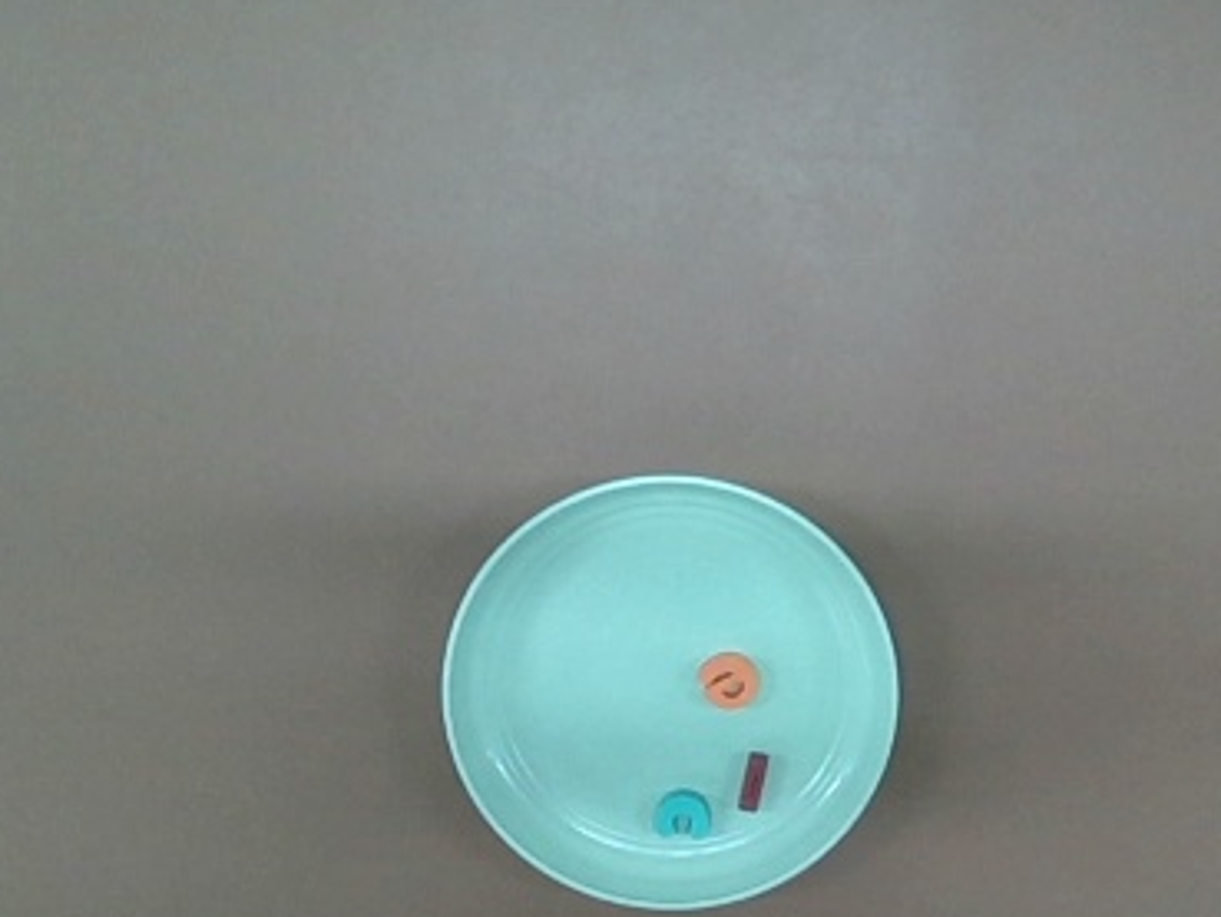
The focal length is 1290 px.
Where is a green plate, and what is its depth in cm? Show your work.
Pixel: (577, 703)
Endpoints: (445, 693), (898, 693)
Span in pixels = 898 - 445 = 453 px
Real span ≈ 19.8 cm
Depth = focal length · real span / span in pixels = 1290 · 19.8 / 453 = 56.4 cm
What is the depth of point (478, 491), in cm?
55.9
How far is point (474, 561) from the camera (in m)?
0.566
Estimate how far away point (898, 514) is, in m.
0.570
